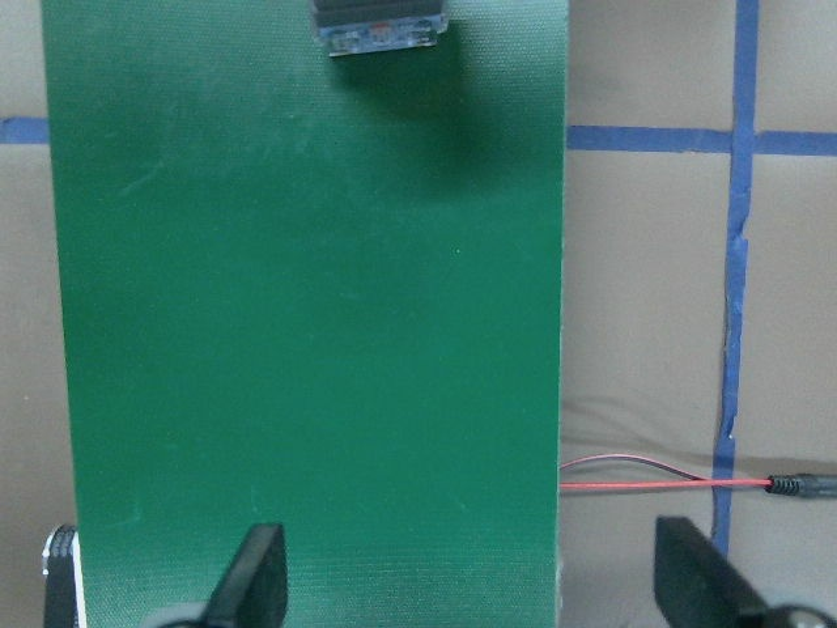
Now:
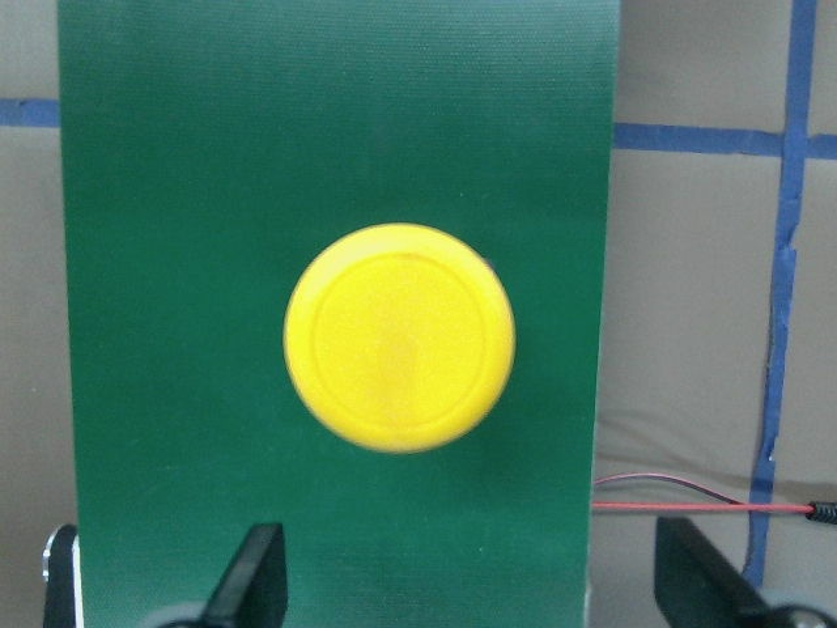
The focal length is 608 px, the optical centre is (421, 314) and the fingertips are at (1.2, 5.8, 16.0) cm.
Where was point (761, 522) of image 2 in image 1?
[724, 497]
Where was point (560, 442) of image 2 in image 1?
[525, 428]
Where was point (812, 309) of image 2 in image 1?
[765, 295]
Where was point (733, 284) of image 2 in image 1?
[689, 274]
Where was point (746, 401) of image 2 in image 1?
[705, 383]
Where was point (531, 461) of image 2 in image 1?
[500, 447]
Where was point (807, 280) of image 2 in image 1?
[759, 268]
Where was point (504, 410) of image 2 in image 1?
[474, 399]
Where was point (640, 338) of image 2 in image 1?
[602, 327]
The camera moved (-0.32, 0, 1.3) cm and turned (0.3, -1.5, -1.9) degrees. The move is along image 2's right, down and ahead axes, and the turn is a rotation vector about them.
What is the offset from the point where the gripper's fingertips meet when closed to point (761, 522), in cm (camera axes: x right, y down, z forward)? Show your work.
In image 1: (724, 497)
Lens distortion: small
With the camera's turn undone = (724, 497) rotated by (-0.3, 1.5, 1.9) degrees = (738, 513)
Disparity in x = 738 - 761 = -23 px
Pixels from centre = 738 - 421 = 317 px
Depth = (focal length * move right - pixels from centre * move ahead) / disparity = (608 * (-0.32) - 317 * 1.3) / (-23) = (-194.56 - 412.1) / (-23) = -606.66 / (-23) = 26.4 cm
Right of the camera = (x - centre x) * depth / focal length = (761 - 421) * 26.4 / 608 = 14.8 cm
Down from the camera = (y - centre y) * depth / focal length = (522 - 314) * 26.4 / 608 = 9.0 cm
Offset = (right, down, depth) - fingertips = (14.8, 9.0, 26.4) - (1.2, 5.8, 16.0) = (13.6, 3.2, 10.4) cm
Between the fingers? no
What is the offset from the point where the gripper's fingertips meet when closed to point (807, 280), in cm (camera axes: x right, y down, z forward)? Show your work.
In image 1: (759, 268)
Lens distortion: small
With the camera's turn undone = (759, 268) rotated by (-0.3, 1.5, 1.9) degrees = (781, 282)
Disparity in x = 781 - 807 = -26 px
Pixels from centre = 781 - 421 = 360 px
Depth = (focal length * move right - pixels from centre * move ahead) / disparity = (608 * (-0.32) - 360 * 1.3) / (-26) = (-194.56 - 468) / (-26) = -662.56 / (-26) = 25.5 cm
Right of the camera = (x - centre x) * depth / focal length = (807 - 421) * 25.5 / 608 = 16.2 cm
Down from the camera = (y - centre y) * depth / focal length = (280 - 314) * 25.5 / 608 = -1.4 cm
Offset = (right, down, depth) - fingertips = (16.2, -1.4, 25.5) - (1.2, 5.8, 16.0) = (15.0, -7.2, 9.5) cm
Between the fingers? no
